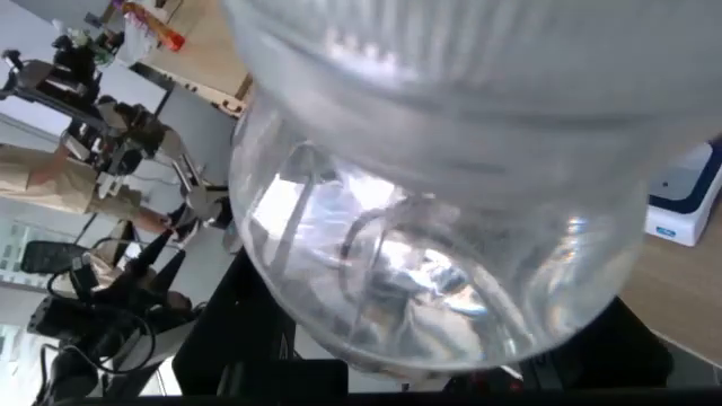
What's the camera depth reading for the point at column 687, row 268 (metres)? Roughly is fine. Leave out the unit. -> 0.41
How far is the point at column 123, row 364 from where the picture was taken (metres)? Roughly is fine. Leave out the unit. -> 0.65
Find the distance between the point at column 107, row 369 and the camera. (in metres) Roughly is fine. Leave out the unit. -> 0.64
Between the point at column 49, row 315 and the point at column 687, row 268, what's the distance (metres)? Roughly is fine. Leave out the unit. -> 0.92
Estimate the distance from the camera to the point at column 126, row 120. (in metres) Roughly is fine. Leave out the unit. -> 1.67
